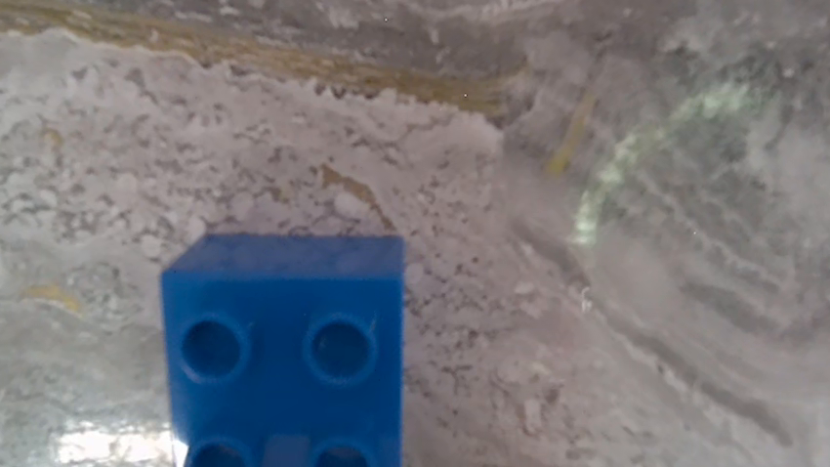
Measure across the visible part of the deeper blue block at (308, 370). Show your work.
Physical span ≈ 3.1 cm
Edge pixels: (168, 369), (401, 372)
Apparent span = sqrt((401 - 168)^2 + (372 - 369)^2) = 233 px
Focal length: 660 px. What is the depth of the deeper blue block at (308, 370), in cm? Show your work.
Distance from the camera = focal length * physical span / apparent span = 660 * 3.1 / 233 = 8.8 cm
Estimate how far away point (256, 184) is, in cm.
10.1
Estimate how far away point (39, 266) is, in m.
0.105
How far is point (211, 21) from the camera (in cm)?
9.5
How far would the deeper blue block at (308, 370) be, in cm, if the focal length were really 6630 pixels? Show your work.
Distance from the camera = focal length * physical span / apparent span = 6630 * 3.1 / 233 = 88.2 cm
